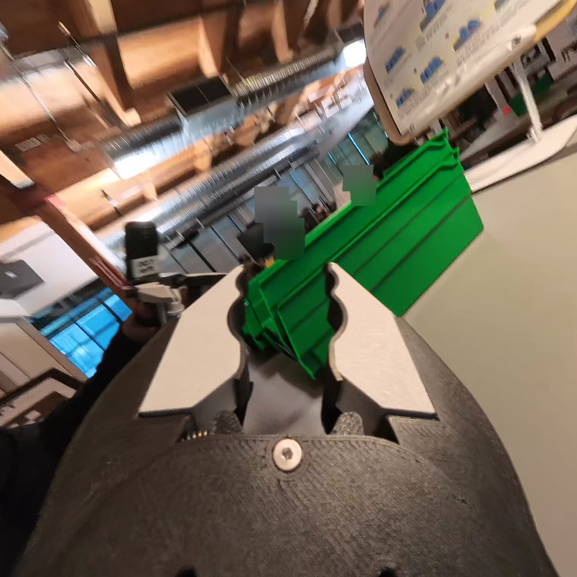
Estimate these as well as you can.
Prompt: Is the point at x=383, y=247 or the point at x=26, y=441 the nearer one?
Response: the point at x=383, y=247

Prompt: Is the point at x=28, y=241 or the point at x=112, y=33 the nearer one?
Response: the point at x=112, y=33

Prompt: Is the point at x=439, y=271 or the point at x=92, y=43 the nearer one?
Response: the point at x=439, y=271

